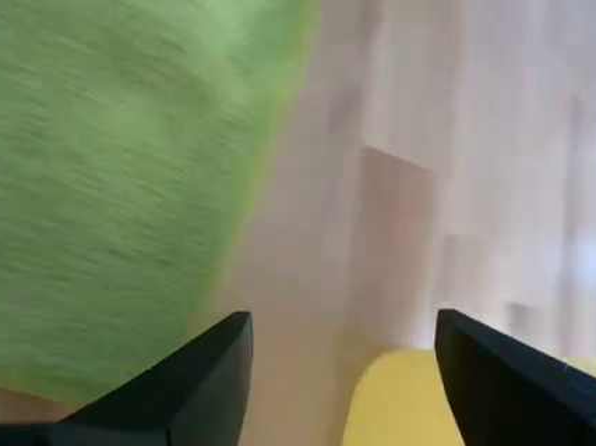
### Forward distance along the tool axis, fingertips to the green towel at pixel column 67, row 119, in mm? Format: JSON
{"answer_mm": 15}

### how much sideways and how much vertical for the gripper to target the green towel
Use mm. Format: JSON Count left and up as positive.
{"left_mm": 67, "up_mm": 48}

